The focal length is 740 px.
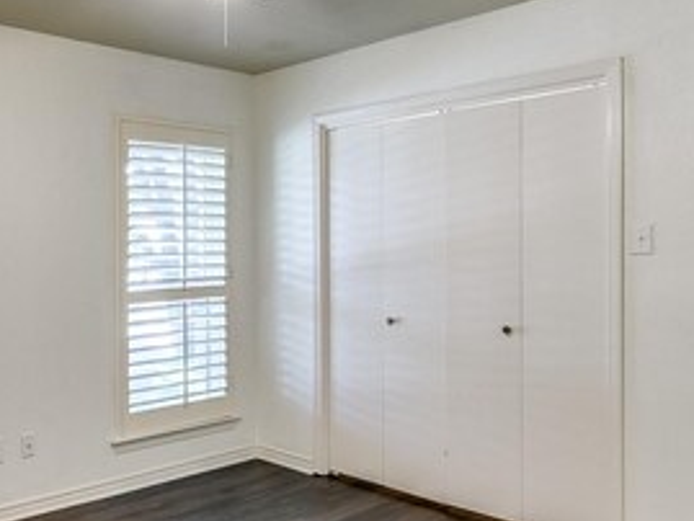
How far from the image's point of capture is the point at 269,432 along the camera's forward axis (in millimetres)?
4549

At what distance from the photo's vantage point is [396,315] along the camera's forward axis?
404 centimetres

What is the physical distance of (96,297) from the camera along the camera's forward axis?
362cm

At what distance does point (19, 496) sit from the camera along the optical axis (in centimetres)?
330

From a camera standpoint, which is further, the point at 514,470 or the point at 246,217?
the point at 246,217

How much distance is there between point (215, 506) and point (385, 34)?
8.27 feet

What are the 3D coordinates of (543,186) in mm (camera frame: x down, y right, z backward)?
(-323, 811, -3563)

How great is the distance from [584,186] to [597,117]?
0.29m

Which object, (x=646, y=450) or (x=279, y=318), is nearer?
(x=646, y=450)

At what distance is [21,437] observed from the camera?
3.31m

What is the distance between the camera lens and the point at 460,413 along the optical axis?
3.84m

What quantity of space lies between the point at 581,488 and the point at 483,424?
482 mm

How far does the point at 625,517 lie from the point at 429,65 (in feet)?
7.10

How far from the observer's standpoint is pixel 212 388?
426 cm

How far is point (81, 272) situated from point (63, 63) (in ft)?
3.46

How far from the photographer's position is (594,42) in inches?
134

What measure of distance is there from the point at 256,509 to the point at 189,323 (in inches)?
41.5

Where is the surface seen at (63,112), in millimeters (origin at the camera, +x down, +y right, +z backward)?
(-743, -1404, -3483)

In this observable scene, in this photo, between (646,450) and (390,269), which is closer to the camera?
(646,450)

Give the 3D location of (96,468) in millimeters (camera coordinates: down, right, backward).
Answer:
(1076, -1282, -3649)

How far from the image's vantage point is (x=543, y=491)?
3593mm
